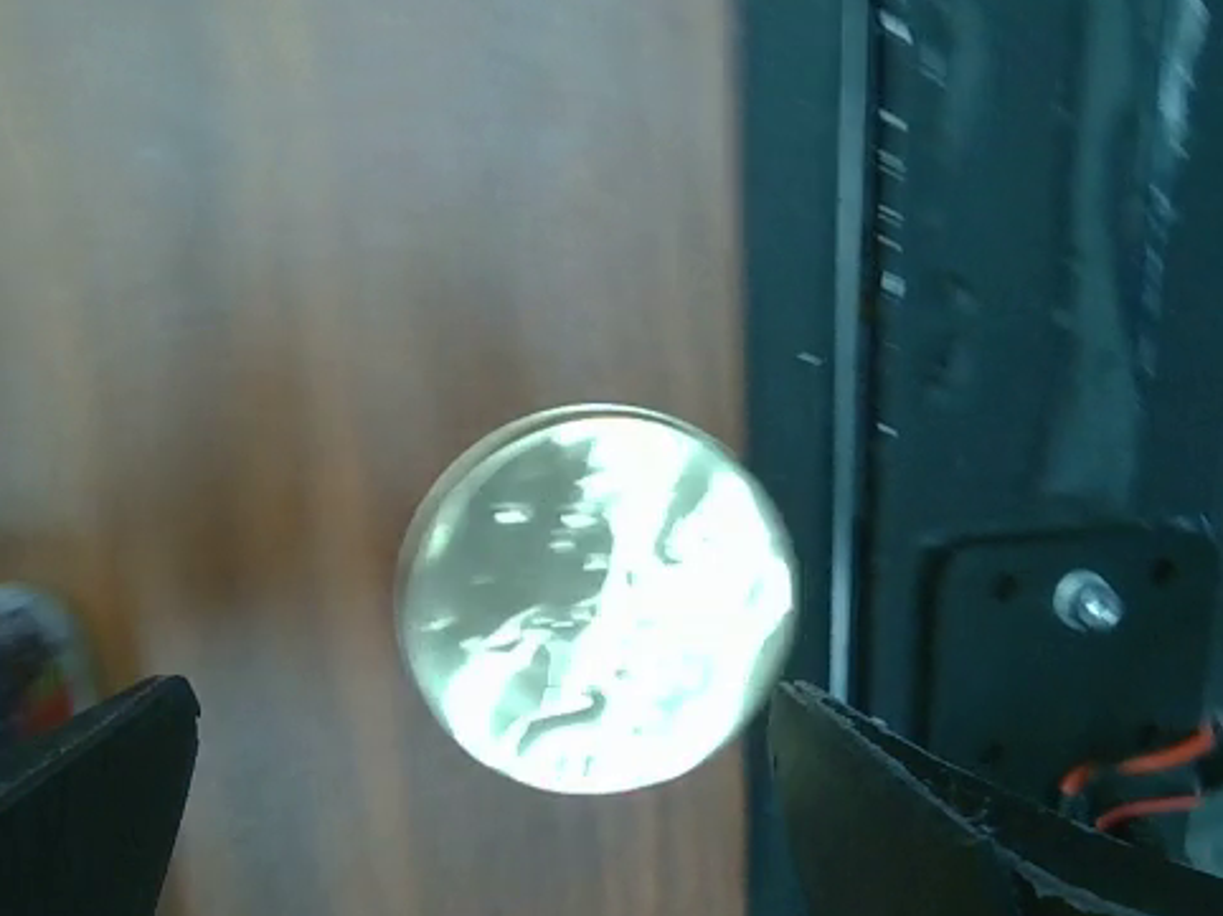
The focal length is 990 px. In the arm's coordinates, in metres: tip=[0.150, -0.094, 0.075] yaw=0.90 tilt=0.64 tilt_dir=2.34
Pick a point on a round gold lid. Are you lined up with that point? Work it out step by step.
Round gold lid: at (597, 589)
Going straight down, the gripper lands at: (464, 600)
Error right in the picture ≈ 0.027 m
Error up in the picture ≈ 0.003 m
Picture right, in the arm's axes = (cos(yaw), sin(yaw)) = (cos(0.90), sin(0.90)) = (0.622, 0.783)
Picture up, in the arm's axes = (-sin(yaw), cos(yaw)) = (-0.783, 0.622)
Move = error right × picture right + error up × picture up = 0.027 × (0.622, 0.783) + 0.003 × (-0.783, 0.622) = (0.014, 0.023) m
Target = tip + move = (0.150, -0.094) + (0.014, 0.023) = (0.164, -0.071) m
Distance to move = √(0.014² + 0.023²) = 0.027 m
Lined up (within 0.02 m)? 0.027 ≥ 0.02, so no
